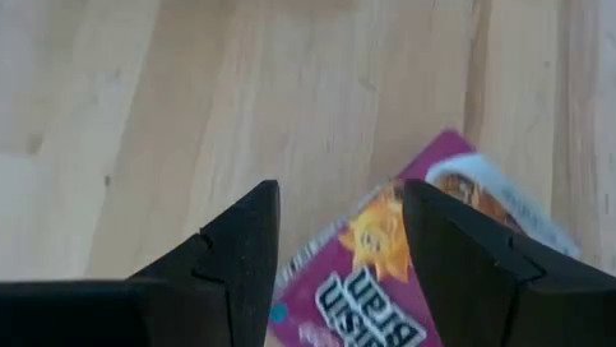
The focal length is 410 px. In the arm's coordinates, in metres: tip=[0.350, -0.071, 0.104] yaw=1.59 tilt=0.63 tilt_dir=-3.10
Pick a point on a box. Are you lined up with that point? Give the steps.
Box: pixel (379, 246)
Where the gripper would land if lowered straight down: (325, 217)
Gap right in the picture ≈ 0.020 m
Gap up in the picture ≈ -0.014 m
Picture right, in the arm's axes = (cos(yaw), sin(yaw)) = (cos(1.59), sin(1.59)) = (-0.019, 1.000)
Picture up, in the arm's axes = (-sin(yaw), cos(yaw)) = (-1.000, -0.019)
Move = gap right × picture right + gap up × picture up = 0.020 × (-0.019, 1.000) + (-0.014) × (-1.000, -0.019) = (0.014, 0.020) m
Target = tip + move = (0.350, -0.071) + (0.014, 0.020) = (0.364, -0.051) m
Length of the move = √(0.014² + 0.020²) = 0.024 m
Lined up (within 0.02 m)? 0.024 ≥ 0.02, so no
